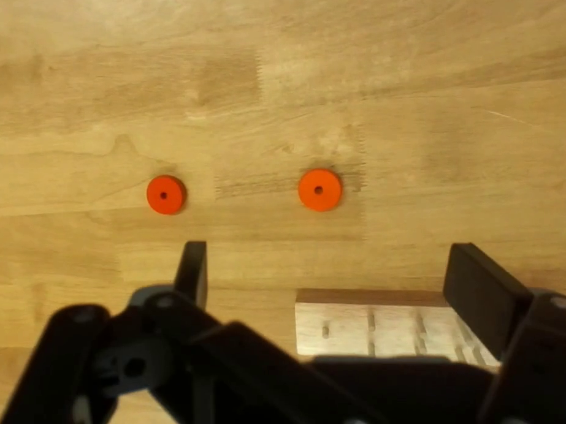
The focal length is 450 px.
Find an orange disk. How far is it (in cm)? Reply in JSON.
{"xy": [320, 190], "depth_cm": 39.2}
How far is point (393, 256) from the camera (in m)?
0.395
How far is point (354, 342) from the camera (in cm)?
40.9
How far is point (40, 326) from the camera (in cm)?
49.6
